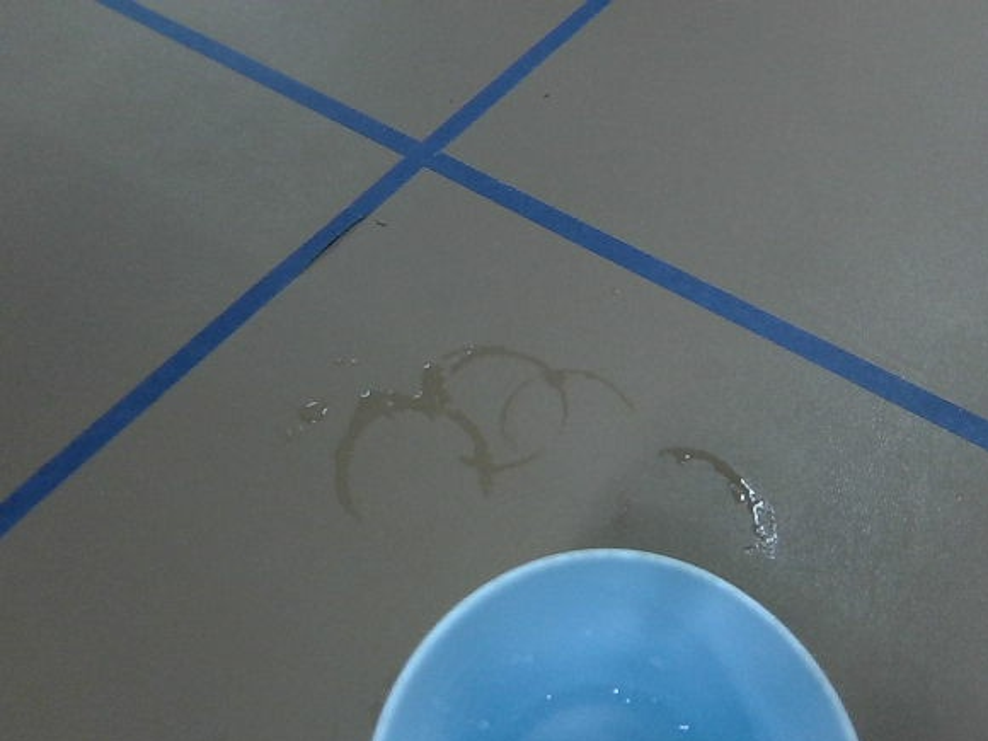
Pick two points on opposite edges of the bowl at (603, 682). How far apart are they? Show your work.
Actual size: about 7.0 cm
Edges: (396, 683), (828, 683)
Apparent size = 828 - 396 = 432 px
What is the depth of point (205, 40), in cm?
36.2
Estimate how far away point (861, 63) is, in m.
0.335
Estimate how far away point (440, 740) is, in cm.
15.3
